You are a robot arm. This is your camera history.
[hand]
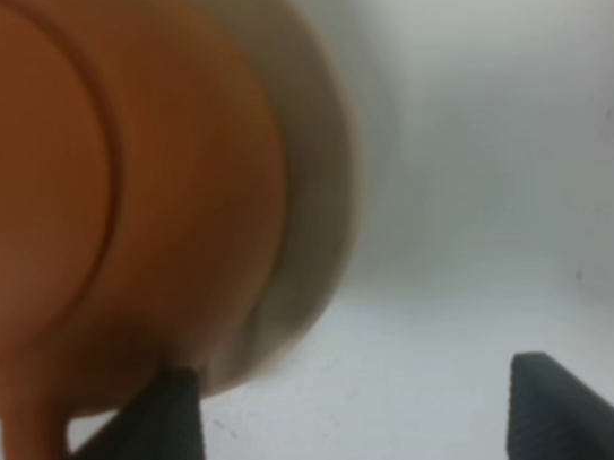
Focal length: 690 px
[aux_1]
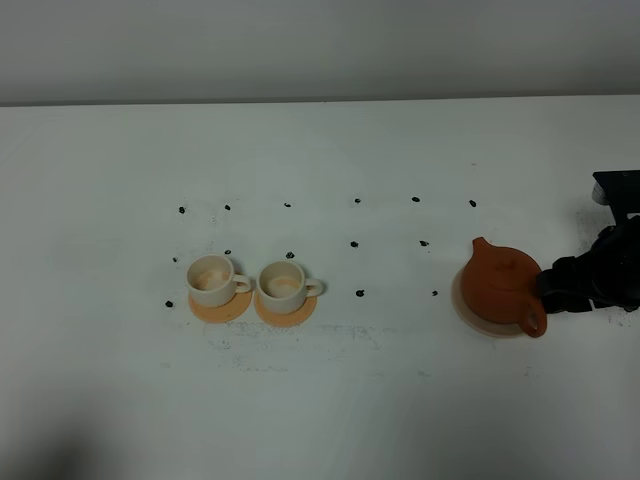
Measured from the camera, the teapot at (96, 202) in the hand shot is 10.2 cm away.
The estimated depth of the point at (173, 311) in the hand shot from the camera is 11.5 cm.
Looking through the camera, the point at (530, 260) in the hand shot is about 15.7 cm away.
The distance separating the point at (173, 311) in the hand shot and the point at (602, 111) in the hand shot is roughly 10.1 cm.
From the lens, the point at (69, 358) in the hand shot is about 10.8 cm away.
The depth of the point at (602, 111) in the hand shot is 15.0 cm.
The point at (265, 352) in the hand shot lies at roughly 17.2 cm from the camera.
